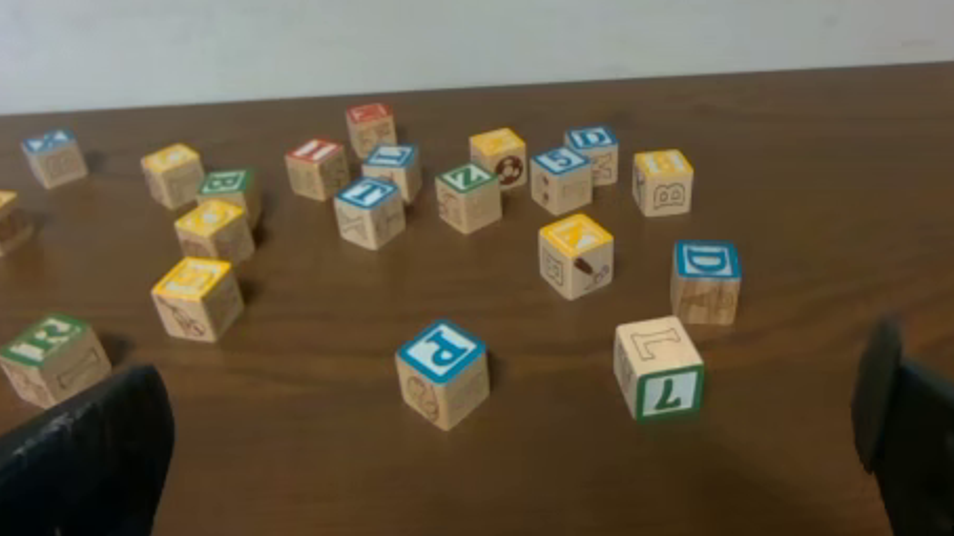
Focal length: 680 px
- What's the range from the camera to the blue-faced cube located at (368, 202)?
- Around 40.4 cm.
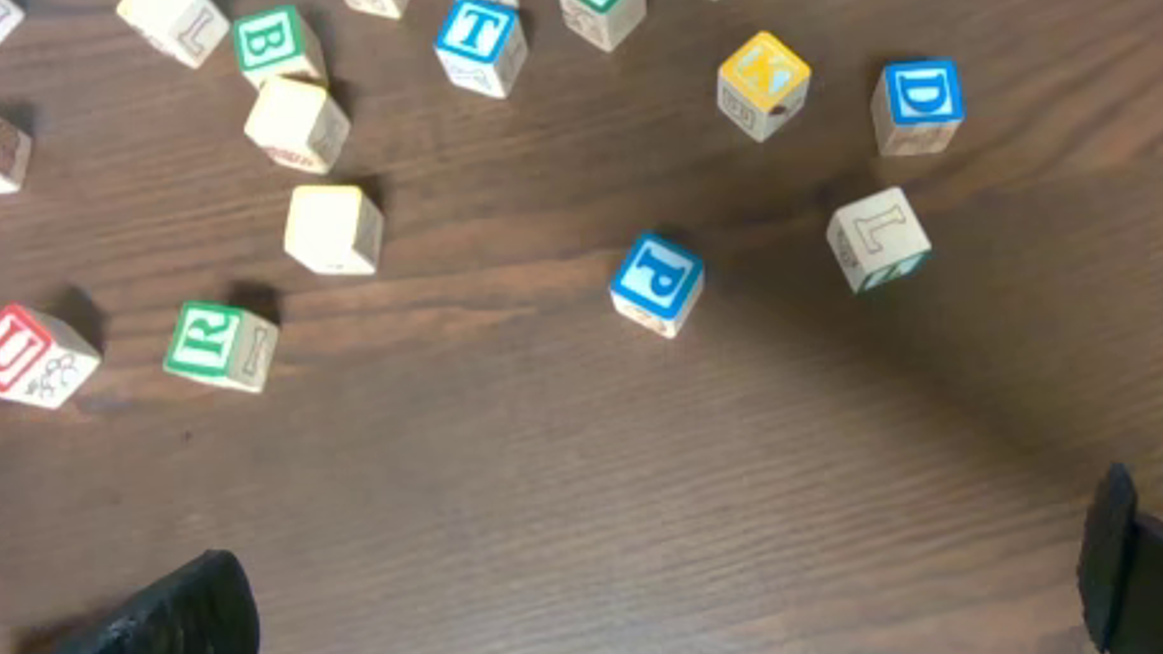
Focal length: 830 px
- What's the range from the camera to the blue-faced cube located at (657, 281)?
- Around 33.7 cm.
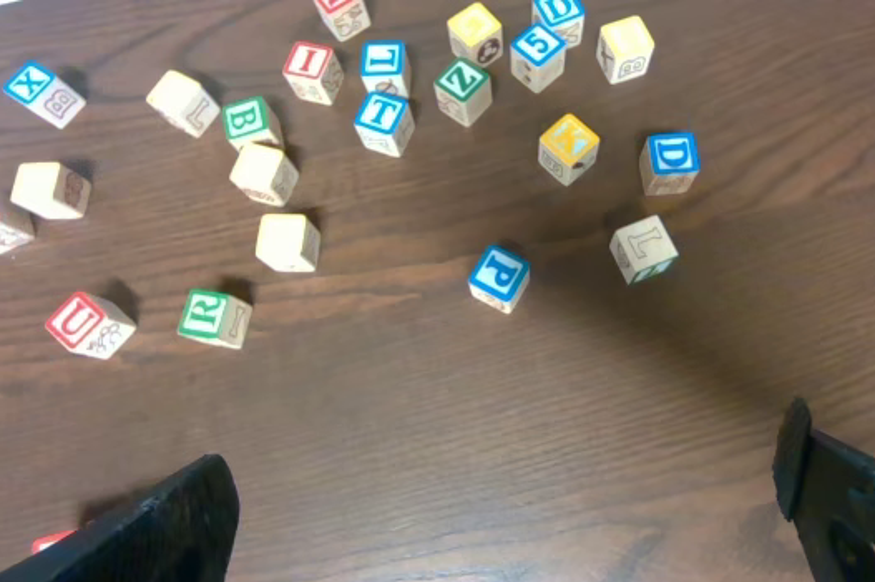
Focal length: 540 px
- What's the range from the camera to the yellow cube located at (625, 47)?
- Around 38.4 cm.
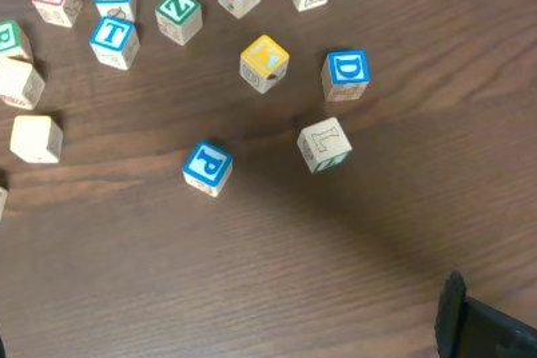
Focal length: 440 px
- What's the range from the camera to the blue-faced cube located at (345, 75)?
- Around 35.4 cm.
